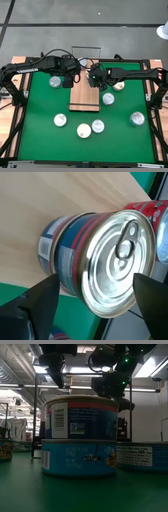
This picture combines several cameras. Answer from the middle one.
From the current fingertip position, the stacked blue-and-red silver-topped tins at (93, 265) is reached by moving 0 mm to the left, 11 mm up and 3 mm forward.
